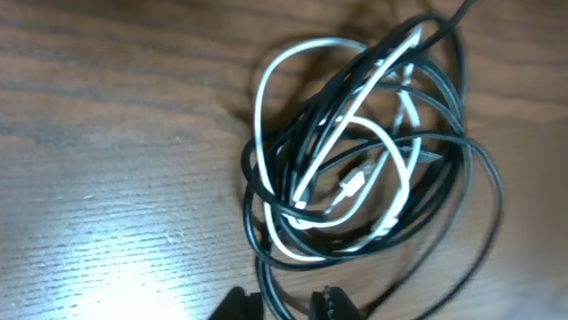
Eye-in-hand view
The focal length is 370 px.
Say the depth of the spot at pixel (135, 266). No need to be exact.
approx. 19 centimeters
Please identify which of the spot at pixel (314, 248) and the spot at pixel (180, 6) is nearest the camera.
the spot at pixel (180, 6)
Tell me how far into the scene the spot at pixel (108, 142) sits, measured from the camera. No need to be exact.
approx. 17 centimeters
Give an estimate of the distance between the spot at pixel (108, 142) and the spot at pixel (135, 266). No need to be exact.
approx. 7 centimeters
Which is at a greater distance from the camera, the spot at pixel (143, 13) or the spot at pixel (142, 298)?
the spot at pixel (142, 298)
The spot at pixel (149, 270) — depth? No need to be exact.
approx. 19 centimeters
